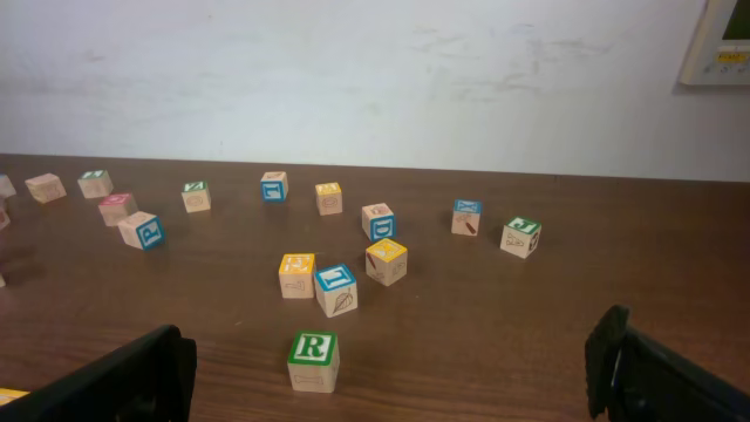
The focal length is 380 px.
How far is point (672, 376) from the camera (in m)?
0.067
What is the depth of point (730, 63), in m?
0.482
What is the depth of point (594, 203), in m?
0.514
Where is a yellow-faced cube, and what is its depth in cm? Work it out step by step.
Position in the image: (298, 263)
Opposite edges: (297, 254), (297, 298)
Size in the image = 298 - 254 = 44 px
Actual size ~ 4.1 cm
Depth = focal length * actual size / size in the image = 380 * 4.1 / 44 = 35.4 cm
